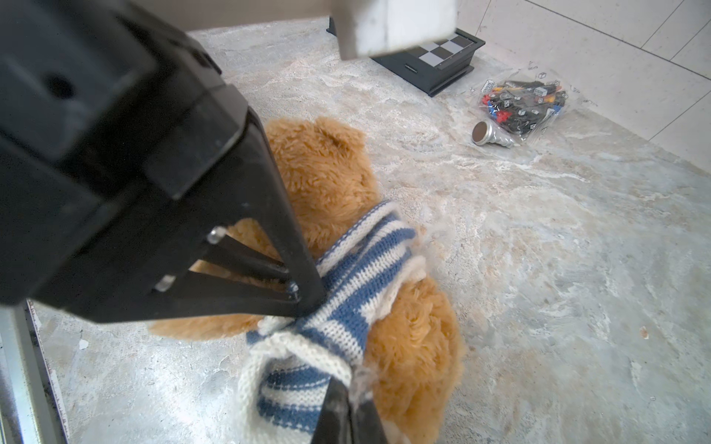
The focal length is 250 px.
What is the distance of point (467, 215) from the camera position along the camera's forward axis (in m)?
0.285

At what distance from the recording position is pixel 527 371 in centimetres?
21.1

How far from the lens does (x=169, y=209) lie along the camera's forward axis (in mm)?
60

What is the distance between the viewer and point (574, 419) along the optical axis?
19.7cm

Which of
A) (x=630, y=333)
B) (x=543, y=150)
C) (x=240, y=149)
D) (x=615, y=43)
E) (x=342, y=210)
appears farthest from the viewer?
(x=615, y=43)

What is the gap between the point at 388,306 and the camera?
0.117m

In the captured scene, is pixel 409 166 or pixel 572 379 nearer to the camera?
pixel 572 379

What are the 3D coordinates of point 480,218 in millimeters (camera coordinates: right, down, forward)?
(158, -22, 285)

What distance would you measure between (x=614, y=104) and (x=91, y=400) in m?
0.728

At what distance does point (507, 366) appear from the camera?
212mm

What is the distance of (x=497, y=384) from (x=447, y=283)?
3.32 inches

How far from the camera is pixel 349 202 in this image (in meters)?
0.138

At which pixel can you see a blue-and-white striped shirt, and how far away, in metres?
[357,284], 0.112 metres

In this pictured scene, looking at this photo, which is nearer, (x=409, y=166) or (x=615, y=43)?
(x=409, y=166)

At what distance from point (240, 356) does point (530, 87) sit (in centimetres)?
48.5

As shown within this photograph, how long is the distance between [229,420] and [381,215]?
17.9 centimetres

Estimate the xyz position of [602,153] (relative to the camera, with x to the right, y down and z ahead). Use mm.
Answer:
(364, -113, 350)

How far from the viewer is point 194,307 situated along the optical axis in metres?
0.083
